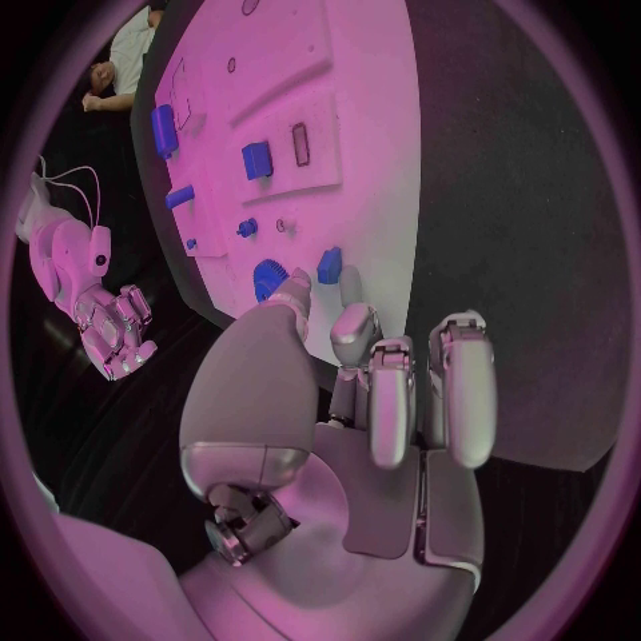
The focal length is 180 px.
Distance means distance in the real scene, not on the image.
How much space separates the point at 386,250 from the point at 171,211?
0.443 metres

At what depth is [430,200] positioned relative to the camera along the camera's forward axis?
0.313 feet

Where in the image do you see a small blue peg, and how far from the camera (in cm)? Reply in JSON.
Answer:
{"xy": [330, 265], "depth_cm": 13.5}

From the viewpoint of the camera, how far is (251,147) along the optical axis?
0.351 ft

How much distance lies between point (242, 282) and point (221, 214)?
8.5 centimetres

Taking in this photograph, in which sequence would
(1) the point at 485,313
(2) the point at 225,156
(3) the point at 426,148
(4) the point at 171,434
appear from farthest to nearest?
(4) the point at 171,434 → (2) the point at 225,156 → (1) the point at 485,313 → (3) the point at 426,148

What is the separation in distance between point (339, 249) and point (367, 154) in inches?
2.49

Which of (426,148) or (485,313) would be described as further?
(485,313)

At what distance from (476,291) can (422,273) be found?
4.4 centimetres

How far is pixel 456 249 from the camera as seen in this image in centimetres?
10.2

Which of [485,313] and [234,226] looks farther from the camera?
[234,226]

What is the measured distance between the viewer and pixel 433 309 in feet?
0.433

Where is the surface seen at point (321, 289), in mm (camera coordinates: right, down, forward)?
(-2, -25, 179)

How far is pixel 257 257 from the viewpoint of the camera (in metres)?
0.206

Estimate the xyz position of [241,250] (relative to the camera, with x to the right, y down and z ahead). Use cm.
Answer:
(-10.7, -7.3, 21.7)

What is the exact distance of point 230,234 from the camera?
21.2cm

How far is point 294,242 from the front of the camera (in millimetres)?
167

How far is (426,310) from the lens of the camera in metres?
0.136
